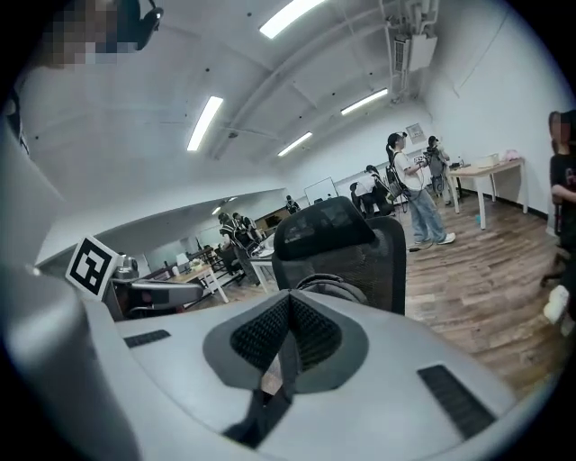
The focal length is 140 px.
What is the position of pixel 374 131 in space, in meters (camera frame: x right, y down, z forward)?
(2.749, -3.111, 3.454)

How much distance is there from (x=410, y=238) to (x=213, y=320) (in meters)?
2.679

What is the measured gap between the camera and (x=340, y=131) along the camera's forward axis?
4056mm

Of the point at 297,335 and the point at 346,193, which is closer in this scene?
the point at 297,335

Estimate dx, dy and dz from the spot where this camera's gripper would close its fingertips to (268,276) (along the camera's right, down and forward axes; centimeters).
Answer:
(-22.2, 47.4, 129.7)

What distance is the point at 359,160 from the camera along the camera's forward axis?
4.076 meters

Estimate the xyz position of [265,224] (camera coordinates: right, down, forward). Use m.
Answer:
(-1.039, -0.130, 5.595)

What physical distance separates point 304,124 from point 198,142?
10.258 ft

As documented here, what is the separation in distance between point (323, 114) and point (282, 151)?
5.559 feet

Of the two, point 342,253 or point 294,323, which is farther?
point 342,253

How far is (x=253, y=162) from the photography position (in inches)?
190.46

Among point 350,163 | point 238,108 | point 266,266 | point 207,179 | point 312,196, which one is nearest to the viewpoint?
point 266,266

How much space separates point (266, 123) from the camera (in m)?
3.232

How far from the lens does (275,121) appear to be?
3238 mm

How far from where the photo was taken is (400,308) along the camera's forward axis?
32.8 centimetres

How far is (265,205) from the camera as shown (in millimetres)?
6034

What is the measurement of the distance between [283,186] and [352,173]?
2936 mm

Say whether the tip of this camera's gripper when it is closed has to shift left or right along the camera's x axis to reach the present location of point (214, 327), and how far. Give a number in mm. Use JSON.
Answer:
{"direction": "left", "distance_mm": 32}

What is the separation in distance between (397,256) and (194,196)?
4147mm

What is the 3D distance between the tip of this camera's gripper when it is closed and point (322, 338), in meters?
0.048

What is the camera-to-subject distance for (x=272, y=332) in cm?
8.1

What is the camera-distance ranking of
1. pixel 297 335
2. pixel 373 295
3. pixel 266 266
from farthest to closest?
pixel 266 266, pixel 373 295, pixel 297 335

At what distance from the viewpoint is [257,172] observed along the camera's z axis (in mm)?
4983

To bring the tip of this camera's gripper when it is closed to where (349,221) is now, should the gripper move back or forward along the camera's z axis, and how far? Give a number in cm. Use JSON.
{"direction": "forward", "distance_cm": 30.6}

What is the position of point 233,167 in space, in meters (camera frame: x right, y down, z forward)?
(-1.910, -2.056, 4.193)

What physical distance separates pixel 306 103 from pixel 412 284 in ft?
14.264
